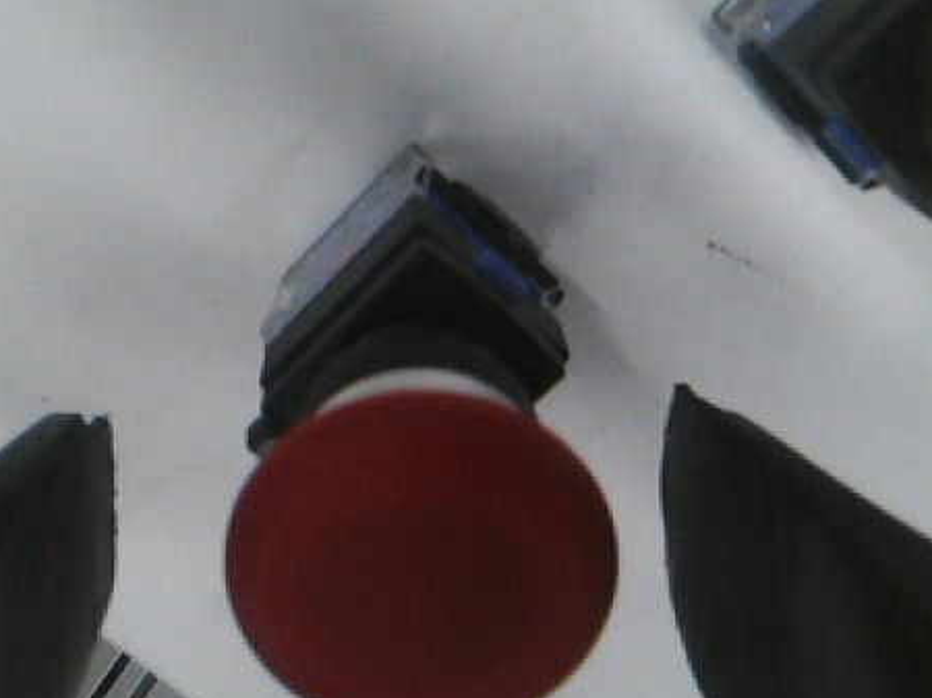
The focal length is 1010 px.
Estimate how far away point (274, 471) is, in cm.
9.7
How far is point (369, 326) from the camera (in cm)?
13.6
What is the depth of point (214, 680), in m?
0.20
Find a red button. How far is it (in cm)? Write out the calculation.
Pixel: (419, 562)
Edges: (226, 562), (616, 562)
Size in pixels = 616 − 226 = 390 px
Physical size ≈ 3.8 cm
Depth = focal length × physical size / size in pixels = 1010 × 3.8 / 390 = 9.8 cm
